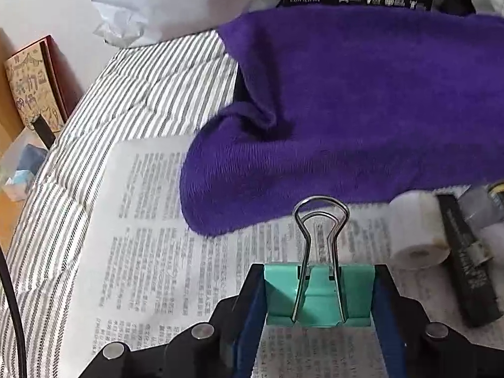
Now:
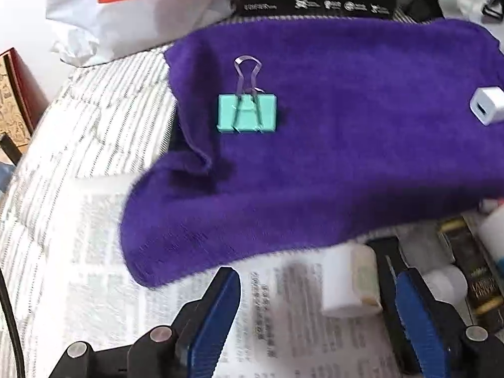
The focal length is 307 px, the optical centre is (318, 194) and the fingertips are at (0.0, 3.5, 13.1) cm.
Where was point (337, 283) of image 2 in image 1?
[407, 227]
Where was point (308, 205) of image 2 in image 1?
[370, 161]
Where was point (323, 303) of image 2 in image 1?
[392, 248]
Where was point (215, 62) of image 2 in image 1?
[271, 38]
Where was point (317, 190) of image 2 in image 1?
[378, 146]
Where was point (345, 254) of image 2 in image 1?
[412, 201]
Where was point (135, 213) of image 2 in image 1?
[199, 157]
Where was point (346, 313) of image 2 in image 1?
[413, 263]
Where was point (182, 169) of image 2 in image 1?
[250, 118]
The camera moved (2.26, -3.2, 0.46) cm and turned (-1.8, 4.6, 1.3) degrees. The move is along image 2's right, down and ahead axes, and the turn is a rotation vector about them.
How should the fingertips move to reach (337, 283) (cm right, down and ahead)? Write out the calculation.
Same point in image 1: (407, 227)
Lens distortion: small
Corrected for the turn = (407, 227) rotated by (1.8, -4.6, -1.3) degrees = (381, 215)
Disparity in y = 215 - 283 = -68 px
Pixels from centre = 215 - 194 = 21 px
Depth = (focal length * move down - pixels from centre * move ahead) / disparity = (307 * (-3.2) - 21 * 0.46) / (-68) = (-982.4 - 9.66) / (-68) = -992.06 / (-68) = 14.6 cm
Right of the camera ≈ 1.0 cm
Down from the camera ≈ 4.4 cm
Offset = (right, down, depth) - fingertips = (1.0, 4.4, 14.6) - (0.0, 3.5, 13.1) = (1.0, 0.9, 1.5) cm
Between the fingers? maybe
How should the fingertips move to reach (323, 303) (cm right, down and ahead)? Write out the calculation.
Same point in image 1: (392, 248)
Lens distortion: small
Corrected for the turn = (392, 248) rotated by (1.8, -4.6, -1.3) degrees = (367, 236)
Disparity in y = 236 - 303 = -67 px
Pixels from centre = 236 - 194 = 42 px
Depth = (focal length * move down - pixels from centre * move ahead) / disparity = (307 * (-3.2) - 42 * 0.46) / (-67) = (-982.4 - 19.32) / (-67) = -1001.72 / (-67) = 15.0 cm
Right of the camera ≈ 0.3 cm
Down from the camera ≈ 5.5 cm
Offset = (right, down, depth) - fingertips = (0.3, 5.5, 15.0) - (0.0, 3.5, 13.1) = (0.3, 2.0, 1.9) cm
Between the fingers? no
